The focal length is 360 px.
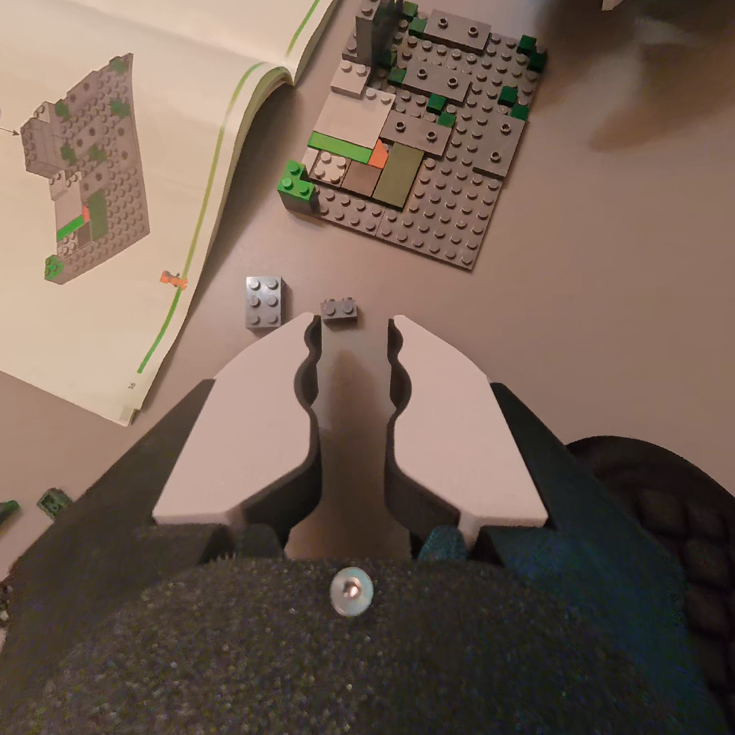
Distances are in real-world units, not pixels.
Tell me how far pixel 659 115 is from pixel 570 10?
0.246 ft

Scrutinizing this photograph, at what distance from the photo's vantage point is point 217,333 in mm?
167

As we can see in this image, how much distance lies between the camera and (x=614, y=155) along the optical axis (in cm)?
17.5

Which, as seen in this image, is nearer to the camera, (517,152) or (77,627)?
(77,627)

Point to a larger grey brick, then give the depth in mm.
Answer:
(264, 301), 160 mm

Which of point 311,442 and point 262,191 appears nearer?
point 311,442

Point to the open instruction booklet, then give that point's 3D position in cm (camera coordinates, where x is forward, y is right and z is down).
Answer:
(92, 149), at (16.0, -13.1, -10.4)

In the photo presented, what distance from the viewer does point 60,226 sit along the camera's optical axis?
167 mm

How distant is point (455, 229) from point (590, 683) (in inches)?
6.38

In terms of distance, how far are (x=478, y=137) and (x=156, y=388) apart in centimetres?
19.7

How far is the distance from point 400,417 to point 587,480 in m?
0.038

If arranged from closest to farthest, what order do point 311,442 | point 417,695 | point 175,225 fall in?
1. point 417,695
2. point 311,442
3. point 175,225

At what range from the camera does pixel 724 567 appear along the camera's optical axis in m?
0.138

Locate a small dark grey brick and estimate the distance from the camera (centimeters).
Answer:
(338,310), 15.9 centimeters

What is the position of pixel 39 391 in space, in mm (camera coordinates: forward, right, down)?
(163, -153, 11)

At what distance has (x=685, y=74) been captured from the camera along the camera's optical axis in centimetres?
17.9

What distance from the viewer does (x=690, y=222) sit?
17.2 cm

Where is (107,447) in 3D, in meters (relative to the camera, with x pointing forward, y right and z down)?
(0.161, -0.118, 0.036)

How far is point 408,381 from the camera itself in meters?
0.095

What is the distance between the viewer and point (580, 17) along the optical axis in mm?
183
